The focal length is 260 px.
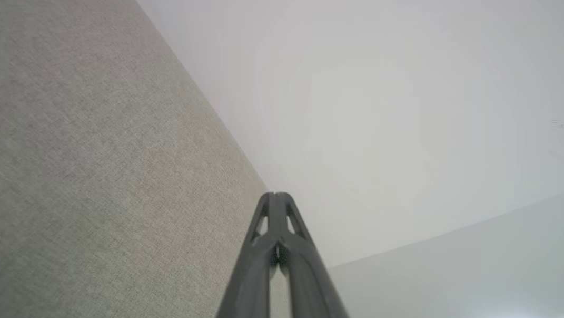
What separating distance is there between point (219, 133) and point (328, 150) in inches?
12.82

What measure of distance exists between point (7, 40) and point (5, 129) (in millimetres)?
73

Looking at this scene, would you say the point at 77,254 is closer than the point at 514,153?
Yes

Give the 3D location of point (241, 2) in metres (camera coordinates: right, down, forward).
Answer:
(-0.078, -0.296, 0.483)

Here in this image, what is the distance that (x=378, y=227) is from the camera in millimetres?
769

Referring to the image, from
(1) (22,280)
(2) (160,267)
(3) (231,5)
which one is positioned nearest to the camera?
(1) (22,280)

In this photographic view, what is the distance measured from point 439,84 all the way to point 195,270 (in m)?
0.537

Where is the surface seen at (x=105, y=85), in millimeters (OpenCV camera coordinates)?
(-158, -65, 223)

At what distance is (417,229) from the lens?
754 mm

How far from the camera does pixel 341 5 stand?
469mm

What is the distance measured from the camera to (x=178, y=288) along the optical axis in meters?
0.201

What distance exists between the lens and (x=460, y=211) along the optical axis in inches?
27.35

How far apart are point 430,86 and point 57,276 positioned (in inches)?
23.77

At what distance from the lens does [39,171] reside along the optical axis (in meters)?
0.148

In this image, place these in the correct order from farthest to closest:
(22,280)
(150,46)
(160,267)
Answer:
(150,46) → (160,267) → (22,280)

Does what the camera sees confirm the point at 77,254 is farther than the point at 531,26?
No

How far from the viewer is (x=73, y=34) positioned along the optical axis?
0.218 m

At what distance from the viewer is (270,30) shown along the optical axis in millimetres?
506

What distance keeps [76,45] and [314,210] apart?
25.60 inches

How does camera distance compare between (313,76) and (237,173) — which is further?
(313,76)

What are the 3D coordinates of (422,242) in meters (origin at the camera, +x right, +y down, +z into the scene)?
(0.422, 0.254, 0.784)

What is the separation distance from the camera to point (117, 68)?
24.8 centimetres

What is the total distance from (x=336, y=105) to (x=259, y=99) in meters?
0.171
